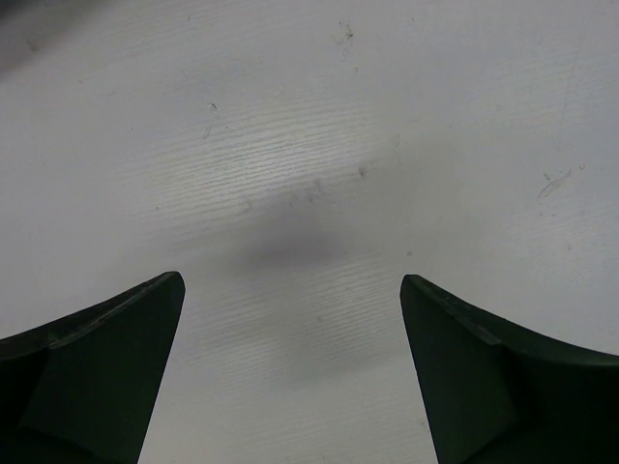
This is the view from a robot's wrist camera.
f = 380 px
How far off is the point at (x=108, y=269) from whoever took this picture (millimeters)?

That's 242mm.

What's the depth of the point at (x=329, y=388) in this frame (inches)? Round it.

Maybe 10in.

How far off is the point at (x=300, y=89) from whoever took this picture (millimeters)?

Roughly 235mm from the viewpoint.

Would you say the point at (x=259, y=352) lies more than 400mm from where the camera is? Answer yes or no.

no

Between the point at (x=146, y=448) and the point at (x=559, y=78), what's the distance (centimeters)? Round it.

Approximately 37cm.

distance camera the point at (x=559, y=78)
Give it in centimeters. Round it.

Somewhere near 24cm.

